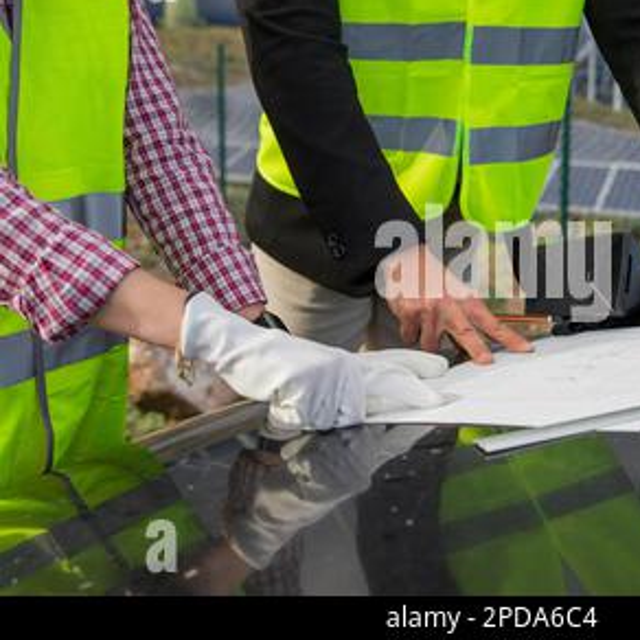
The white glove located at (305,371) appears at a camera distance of 5.4 feet.
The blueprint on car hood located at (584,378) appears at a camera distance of 6.0 feet.
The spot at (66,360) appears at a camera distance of 6.2 feet.
